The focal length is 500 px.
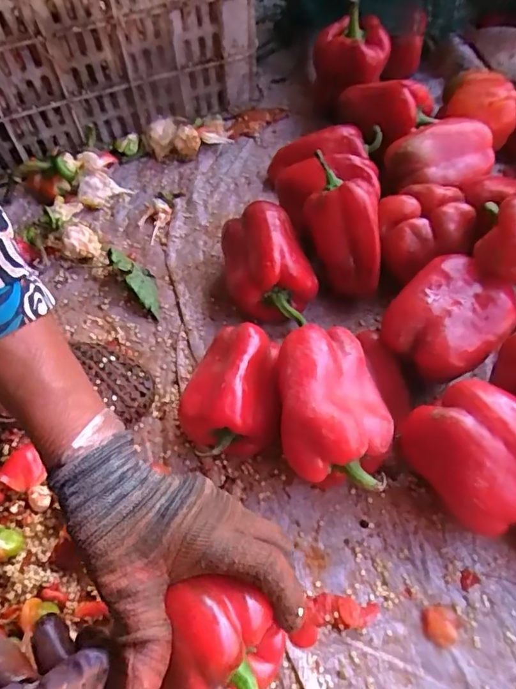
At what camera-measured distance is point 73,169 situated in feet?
2.025

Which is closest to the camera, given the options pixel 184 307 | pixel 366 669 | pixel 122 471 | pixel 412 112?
pixel 122 471

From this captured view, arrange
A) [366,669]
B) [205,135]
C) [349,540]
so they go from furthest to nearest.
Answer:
1. [205,135]
2. [349,540]
3. [366,669]

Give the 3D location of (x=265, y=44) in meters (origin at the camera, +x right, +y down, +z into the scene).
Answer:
(0.013, -0.478, 0.799)

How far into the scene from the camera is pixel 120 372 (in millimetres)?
473

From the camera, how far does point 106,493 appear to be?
284mm

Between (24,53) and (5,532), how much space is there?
49.7 centimetres

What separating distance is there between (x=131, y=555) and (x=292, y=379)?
0.177 meters

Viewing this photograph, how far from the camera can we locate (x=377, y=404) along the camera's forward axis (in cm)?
40.0

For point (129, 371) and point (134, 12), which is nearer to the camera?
point (129, 371)

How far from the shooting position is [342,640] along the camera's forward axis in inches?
14.72

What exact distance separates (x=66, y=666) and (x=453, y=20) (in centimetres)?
82.9

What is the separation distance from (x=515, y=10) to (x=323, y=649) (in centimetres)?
86.0

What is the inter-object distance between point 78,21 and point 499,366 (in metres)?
0.561

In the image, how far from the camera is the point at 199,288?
54.9 centimetres

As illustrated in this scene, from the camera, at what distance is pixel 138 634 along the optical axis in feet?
0.837

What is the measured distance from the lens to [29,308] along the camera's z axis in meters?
0.294

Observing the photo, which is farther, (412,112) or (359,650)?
(412,112)

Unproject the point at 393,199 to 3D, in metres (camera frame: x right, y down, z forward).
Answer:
(0.133, -0.142, 0.490)

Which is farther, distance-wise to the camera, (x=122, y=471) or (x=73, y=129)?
(x=73, y=129)

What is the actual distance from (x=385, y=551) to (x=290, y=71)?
658mm

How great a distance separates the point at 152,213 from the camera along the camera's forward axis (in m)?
0.598

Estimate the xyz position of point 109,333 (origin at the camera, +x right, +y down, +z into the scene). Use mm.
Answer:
(-156, -11, 526)
